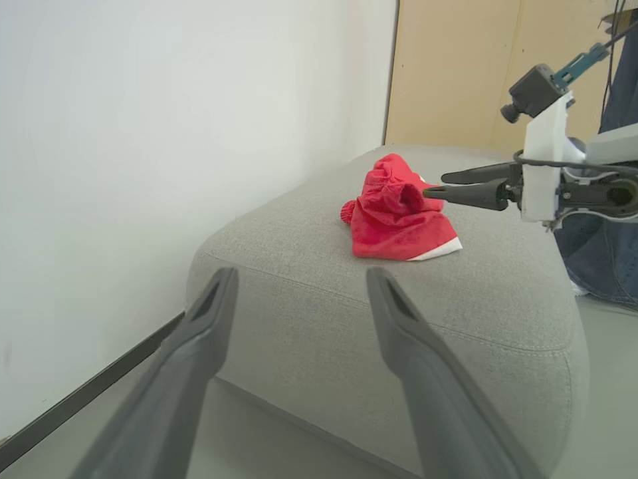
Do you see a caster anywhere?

No

